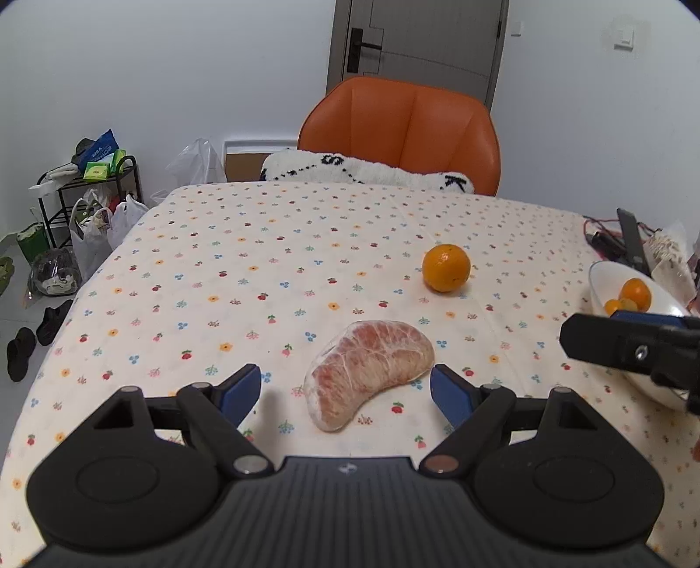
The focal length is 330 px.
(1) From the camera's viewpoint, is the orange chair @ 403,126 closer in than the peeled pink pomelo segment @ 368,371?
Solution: No.
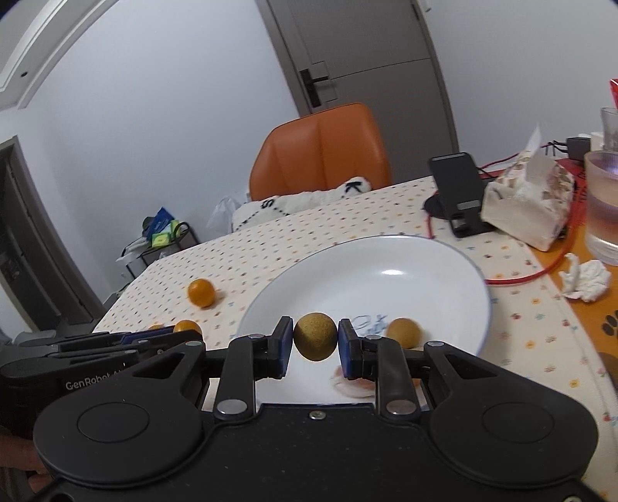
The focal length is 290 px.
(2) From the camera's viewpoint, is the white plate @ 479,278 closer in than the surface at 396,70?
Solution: Yes.
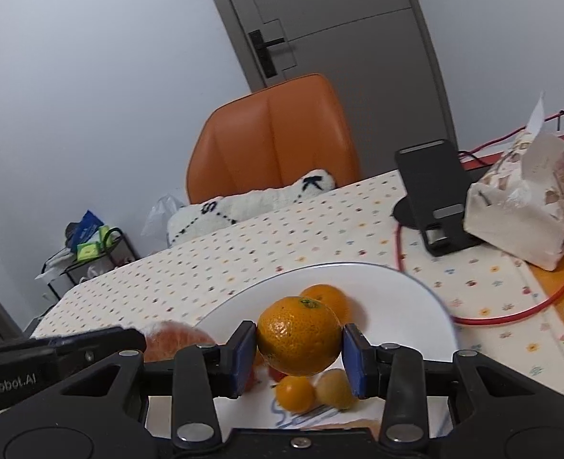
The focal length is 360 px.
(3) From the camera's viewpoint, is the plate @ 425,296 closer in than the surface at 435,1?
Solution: Yes.
